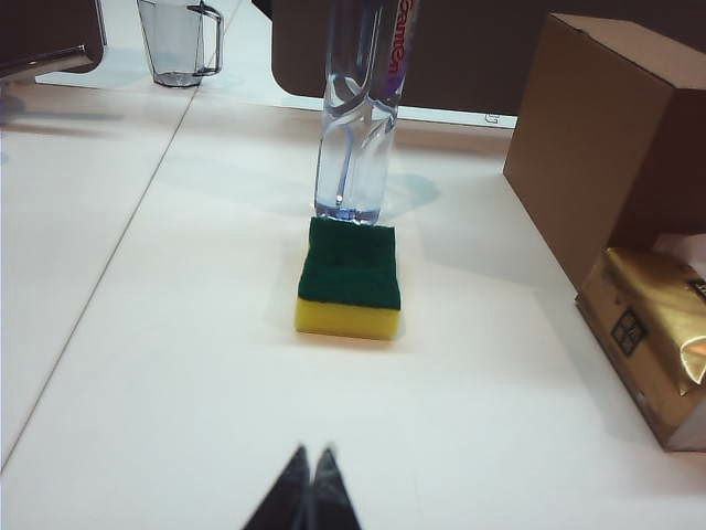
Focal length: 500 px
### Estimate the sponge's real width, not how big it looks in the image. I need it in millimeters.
67 mm

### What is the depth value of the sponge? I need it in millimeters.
341 mm

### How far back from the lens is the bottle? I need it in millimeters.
357 mm

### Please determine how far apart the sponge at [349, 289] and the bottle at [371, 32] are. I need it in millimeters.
183 mm

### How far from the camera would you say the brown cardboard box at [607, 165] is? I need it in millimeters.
385 mm

